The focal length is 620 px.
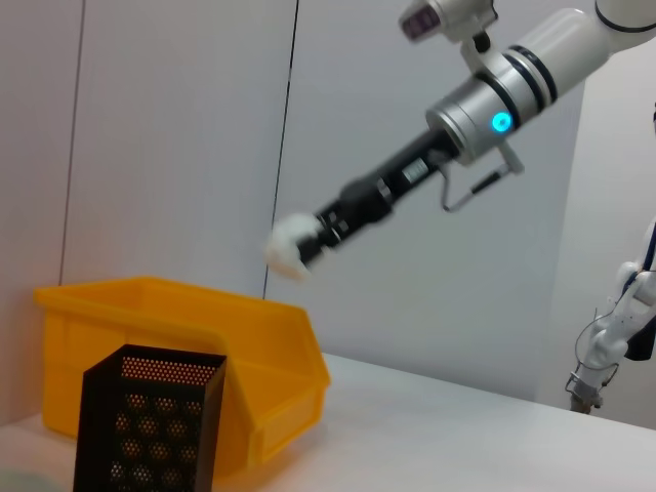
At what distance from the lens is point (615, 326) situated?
1754mm

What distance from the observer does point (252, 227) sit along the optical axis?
2.875ft

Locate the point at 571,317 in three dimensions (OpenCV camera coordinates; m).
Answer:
(0.932, 0.255, 2.344)

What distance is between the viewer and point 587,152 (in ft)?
7.528

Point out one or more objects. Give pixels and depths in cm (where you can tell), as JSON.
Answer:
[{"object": "ball", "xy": [290, 249]}, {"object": "bin", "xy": [278, 359], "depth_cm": 57.2}]

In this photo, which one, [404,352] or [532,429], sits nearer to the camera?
[532,429]

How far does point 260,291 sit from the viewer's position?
93.2 cm

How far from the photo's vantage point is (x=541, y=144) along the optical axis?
806 mm

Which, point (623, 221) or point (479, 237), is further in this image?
point (623, 221)

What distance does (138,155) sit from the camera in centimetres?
63.1

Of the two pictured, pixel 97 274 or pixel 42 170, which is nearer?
pixel 42 170

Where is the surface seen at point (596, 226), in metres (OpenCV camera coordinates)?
(1.003, -0.084, 2.299)

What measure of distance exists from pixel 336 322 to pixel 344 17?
1.407 ft

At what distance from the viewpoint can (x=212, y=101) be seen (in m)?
0.737

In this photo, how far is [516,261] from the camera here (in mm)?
825

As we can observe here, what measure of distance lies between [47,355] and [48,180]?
146 millimetres

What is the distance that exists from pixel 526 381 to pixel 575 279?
1.647 meters

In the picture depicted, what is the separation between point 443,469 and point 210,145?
0.443 meters
